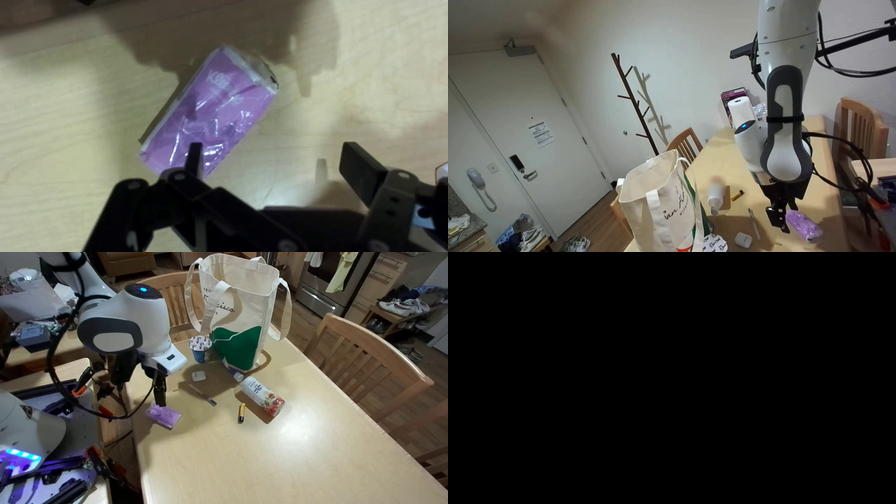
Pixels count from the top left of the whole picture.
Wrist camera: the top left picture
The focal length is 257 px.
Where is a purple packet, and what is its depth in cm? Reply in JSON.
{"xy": [214, 108], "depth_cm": 19.1}
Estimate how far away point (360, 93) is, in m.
0.206
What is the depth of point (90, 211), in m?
0.234
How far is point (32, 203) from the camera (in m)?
0.234
